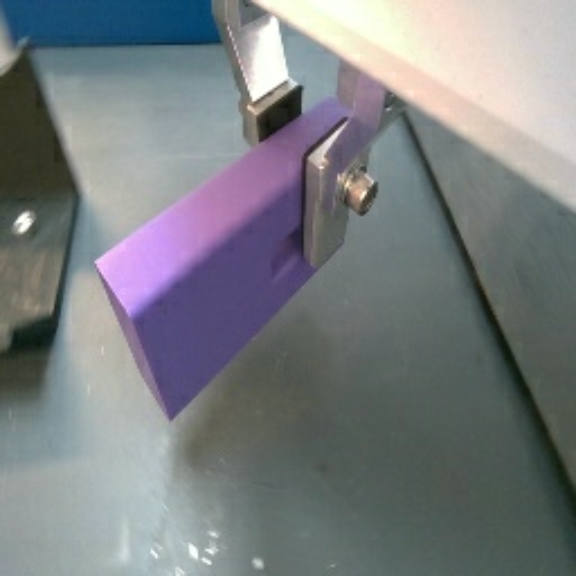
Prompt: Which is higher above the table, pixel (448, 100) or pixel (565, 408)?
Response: pixel (448, 100)

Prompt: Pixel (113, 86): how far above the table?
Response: approximately 0.0 centimetres

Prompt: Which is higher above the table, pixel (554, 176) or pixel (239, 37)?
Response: pixel (554, 176)

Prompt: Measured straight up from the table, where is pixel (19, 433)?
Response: approximately 0.0 centimetres

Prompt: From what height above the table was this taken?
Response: approximately 17.1 centimetres

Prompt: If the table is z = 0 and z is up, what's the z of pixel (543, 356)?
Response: approximately 1.8 centimetres

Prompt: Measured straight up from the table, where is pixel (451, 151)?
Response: approximately 1.9 centimetres

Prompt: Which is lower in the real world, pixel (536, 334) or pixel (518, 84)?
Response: pixel (536, 334)

